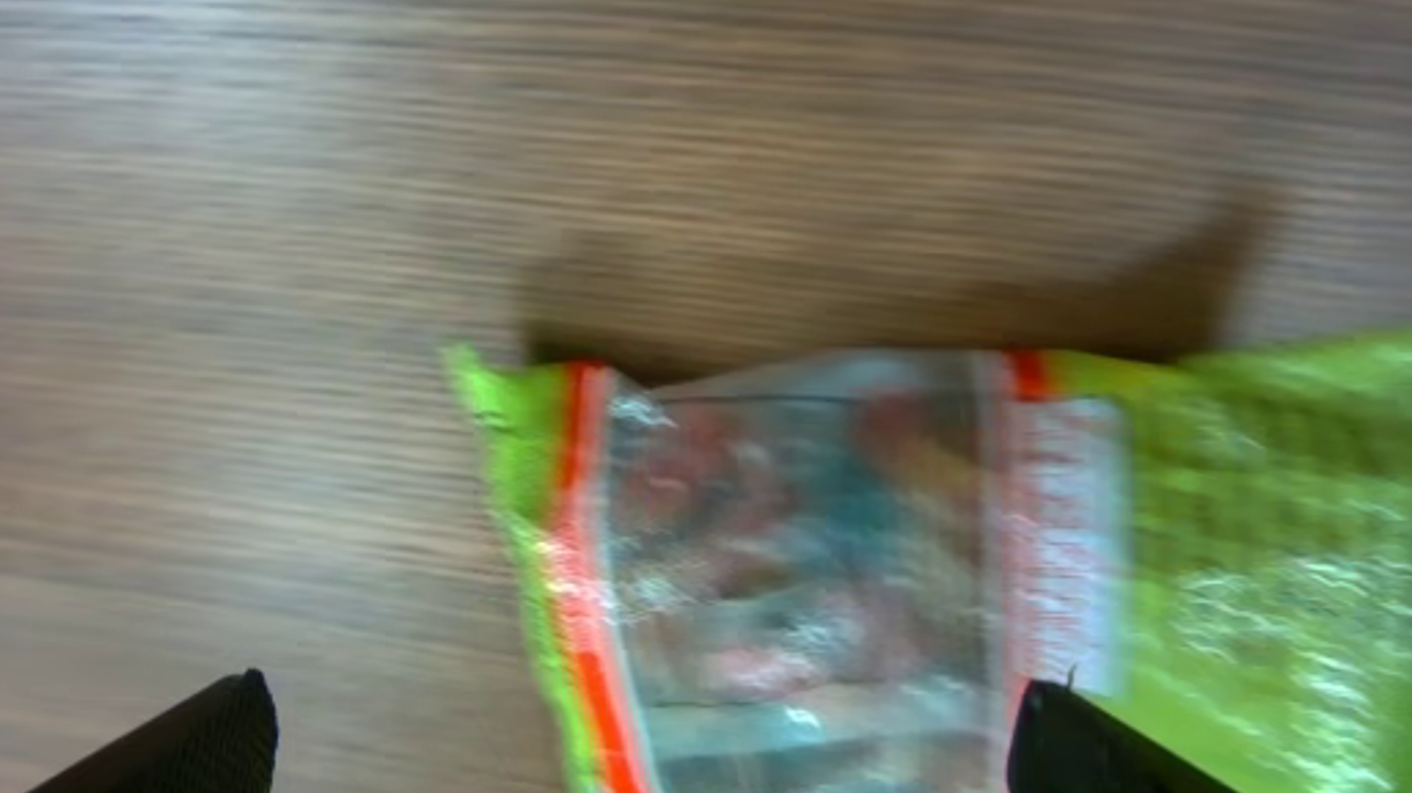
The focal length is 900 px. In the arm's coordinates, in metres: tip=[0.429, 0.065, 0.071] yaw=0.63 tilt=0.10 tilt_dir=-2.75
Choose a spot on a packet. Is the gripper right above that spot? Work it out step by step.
Packet: pixel (843, 538)
Where the gripper would land: (673, 497)
Gap right in the image ≈ 0.027 m
Gap up in the image ≈ -0.007 m
Image right, in the arm's axes = (cos(yaw), sin(yaw)) = (cos(0.63), sin(0.63)) = (0.808, 0.589)
Image up, in the arm's axes = (-sin(yaw), cos(yaw)) = (-0.589, 0.808)
Move = gap right · image right + gap up · image up = 0.027 · (0.808, 0.589) + (-0.007) · (-0.589, 0.808) = (0.026, 0.010) m
Goal = tip + move = (0.429, 0.065) + (0.026, 0.010) = (0.455, 0.075) m
Length of the move = √(0.026² + 0.010²) = 0.028 m
Lined up (within 0.02 m)? 0.028 ≥ 0.02, so no
